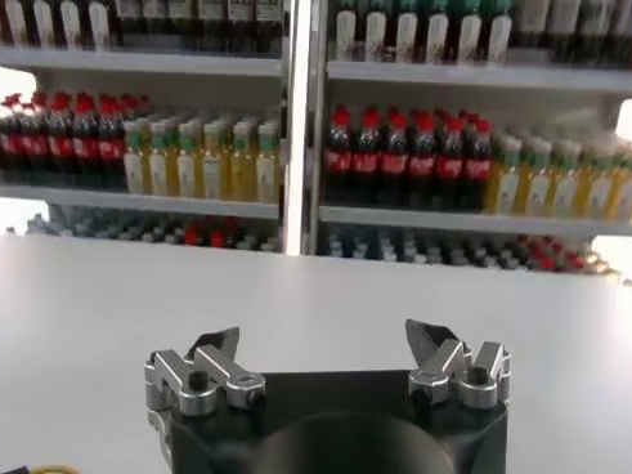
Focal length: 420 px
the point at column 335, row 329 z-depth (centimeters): 42
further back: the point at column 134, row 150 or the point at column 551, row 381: point at column 134, row 150
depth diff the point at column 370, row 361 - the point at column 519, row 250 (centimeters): -87
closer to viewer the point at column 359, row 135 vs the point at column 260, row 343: point at column 260, row 343
